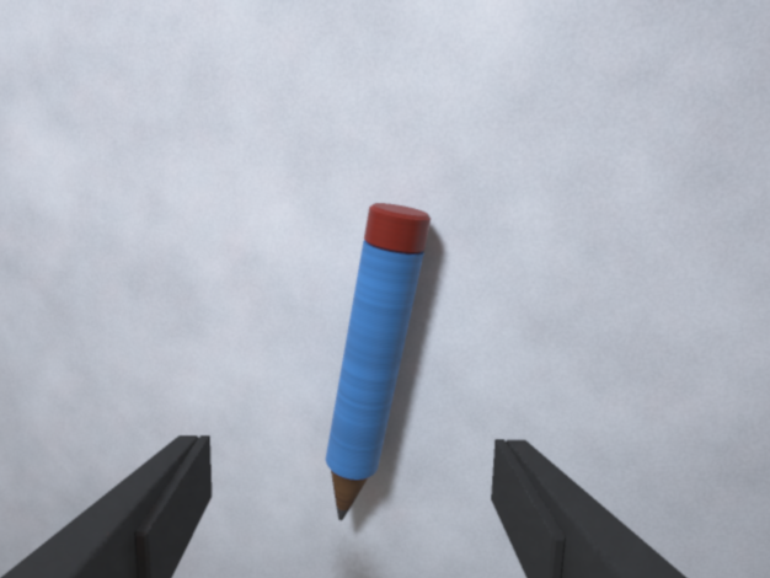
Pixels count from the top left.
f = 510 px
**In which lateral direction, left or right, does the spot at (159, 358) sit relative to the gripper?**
Easy: left.

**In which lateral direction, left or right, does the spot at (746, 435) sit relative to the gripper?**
Easy: right.

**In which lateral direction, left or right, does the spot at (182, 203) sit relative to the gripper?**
Easy: left.

